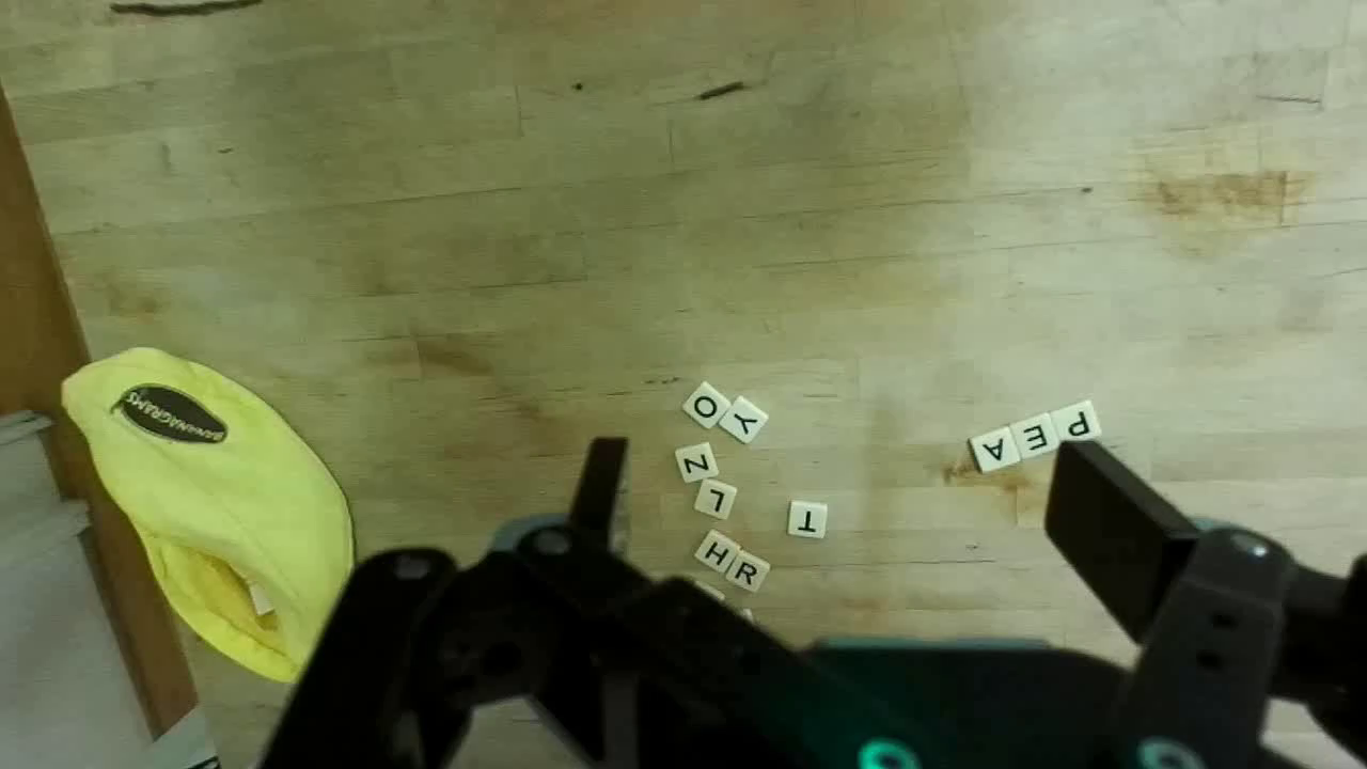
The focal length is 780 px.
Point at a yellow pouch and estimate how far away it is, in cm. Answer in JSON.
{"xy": [230, 498], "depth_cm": 41.6}
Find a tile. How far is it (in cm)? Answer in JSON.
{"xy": [713, 500], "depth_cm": 41.0}
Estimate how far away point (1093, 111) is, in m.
0.331
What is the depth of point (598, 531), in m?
0.124
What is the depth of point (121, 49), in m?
0.398
